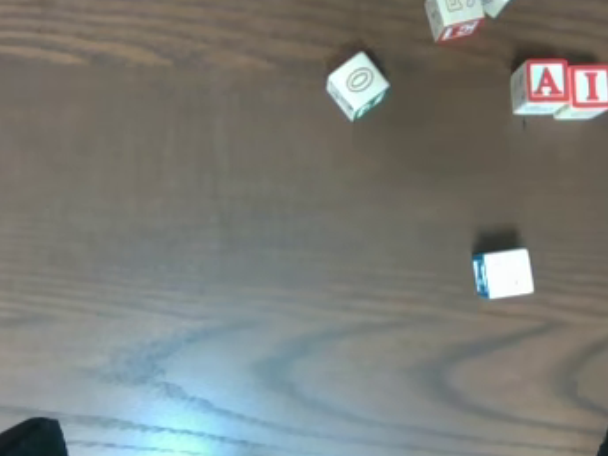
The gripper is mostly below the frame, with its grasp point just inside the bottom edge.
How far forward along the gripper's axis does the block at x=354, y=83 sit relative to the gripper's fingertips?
32.2 centimetres
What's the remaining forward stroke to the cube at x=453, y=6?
35.0 centimetres
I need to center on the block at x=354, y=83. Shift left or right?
right
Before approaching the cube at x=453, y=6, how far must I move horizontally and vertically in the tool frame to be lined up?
8.6 centimetres right; 4.8 centimetres up
